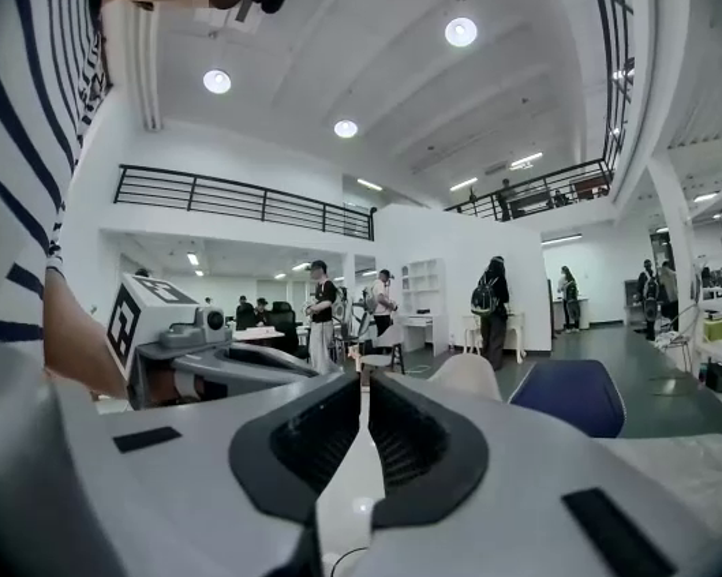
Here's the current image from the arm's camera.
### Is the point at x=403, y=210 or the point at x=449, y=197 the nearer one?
the point at x=403, y=210

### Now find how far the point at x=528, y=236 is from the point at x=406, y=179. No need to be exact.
5.1 metres

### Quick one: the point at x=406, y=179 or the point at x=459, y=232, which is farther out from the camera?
the point at x=406, y=179

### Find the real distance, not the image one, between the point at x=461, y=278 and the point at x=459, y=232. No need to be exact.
0.9 metres

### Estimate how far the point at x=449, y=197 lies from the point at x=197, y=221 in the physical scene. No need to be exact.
8.8 metres

